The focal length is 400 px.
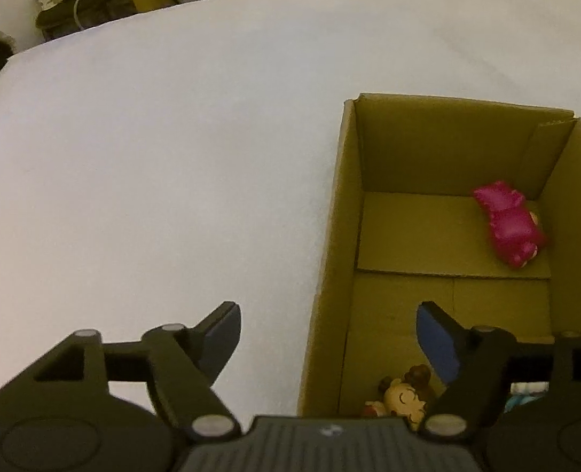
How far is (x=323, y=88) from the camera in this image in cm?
40.4

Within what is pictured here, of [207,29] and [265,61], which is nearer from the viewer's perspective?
[265,61]

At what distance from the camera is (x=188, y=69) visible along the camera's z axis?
493 millimetres

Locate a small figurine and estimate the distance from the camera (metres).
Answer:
(406, 397), 0.197 metres

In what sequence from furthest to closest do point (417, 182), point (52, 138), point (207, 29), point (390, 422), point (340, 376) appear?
point (207, 29), point (52, 138), point (417, 182), point (340, 376), point (390, 422)

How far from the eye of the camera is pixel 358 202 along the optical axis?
269mm

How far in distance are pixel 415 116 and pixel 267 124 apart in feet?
0.641

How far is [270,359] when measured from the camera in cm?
26.4

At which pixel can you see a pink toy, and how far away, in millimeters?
(510, 226), 227 millimeters

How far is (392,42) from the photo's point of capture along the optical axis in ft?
1.405

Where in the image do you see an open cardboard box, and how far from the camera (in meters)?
(334, 232), 0.195 meters

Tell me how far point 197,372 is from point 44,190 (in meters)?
0.471

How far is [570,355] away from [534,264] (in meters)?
0.197

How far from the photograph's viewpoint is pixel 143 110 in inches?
18.29

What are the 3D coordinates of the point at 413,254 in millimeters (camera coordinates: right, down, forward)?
(85, 14, 267)

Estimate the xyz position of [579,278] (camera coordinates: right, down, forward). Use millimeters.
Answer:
(169, 28, 188)

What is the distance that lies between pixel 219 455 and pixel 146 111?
1.577 feet

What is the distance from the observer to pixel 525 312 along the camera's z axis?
0.750 feet

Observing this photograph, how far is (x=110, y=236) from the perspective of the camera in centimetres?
36.2
